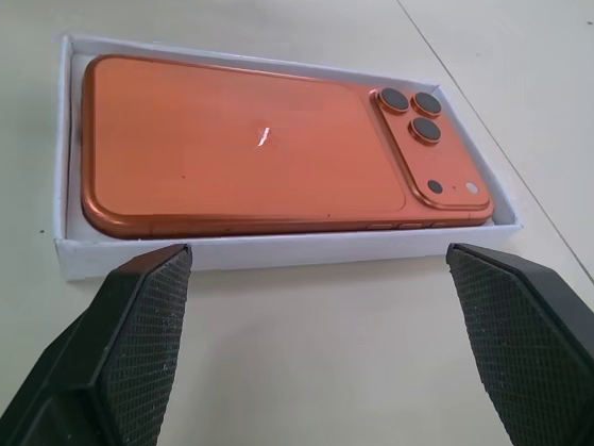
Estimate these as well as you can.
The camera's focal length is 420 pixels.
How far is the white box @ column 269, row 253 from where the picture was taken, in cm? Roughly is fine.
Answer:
I'd estimate 14 cm.
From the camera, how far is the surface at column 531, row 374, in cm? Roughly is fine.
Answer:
About 7 cm.
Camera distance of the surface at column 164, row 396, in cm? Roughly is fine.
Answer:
8 cm from the camera.
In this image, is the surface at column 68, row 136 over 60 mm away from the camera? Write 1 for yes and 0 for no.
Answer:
1
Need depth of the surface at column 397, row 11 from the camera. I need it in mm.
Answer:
About 311 mm.
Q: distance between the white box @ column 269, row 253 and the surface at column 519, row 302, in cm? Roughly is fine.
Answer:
Around 8 cm, point to point.
